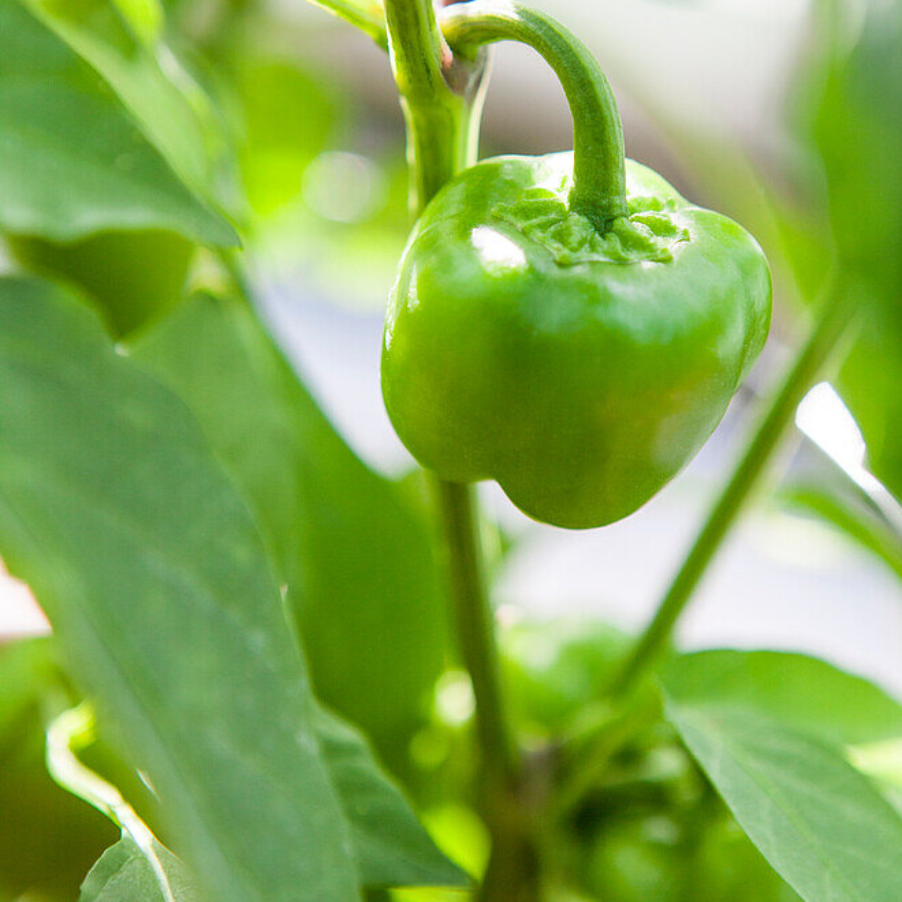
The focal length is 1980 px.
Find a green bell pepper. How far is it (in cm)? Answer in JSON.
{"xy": [569, 338], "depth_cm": 34.5}
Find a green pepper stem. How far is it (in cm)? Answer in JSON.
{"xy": [429, 178], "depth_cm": 38.5}
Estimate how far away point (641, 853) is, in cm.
50.4
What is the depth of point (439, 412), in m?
0.355
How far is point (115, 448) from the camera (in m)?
0.329
